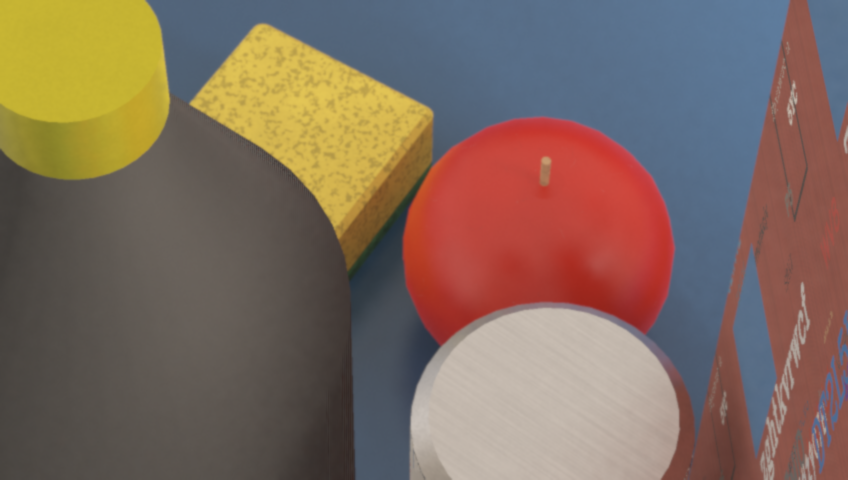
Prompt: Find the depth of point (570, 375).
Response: 590 mm.

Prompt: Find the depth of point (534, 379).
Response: 589 mm.

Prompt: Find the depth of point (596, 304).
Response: 680 mm.

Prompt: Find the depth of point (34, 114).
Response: 397 mm.

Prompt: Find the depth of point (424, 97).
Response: 784 mm.

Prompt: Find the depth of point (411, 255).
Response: 699 mm.

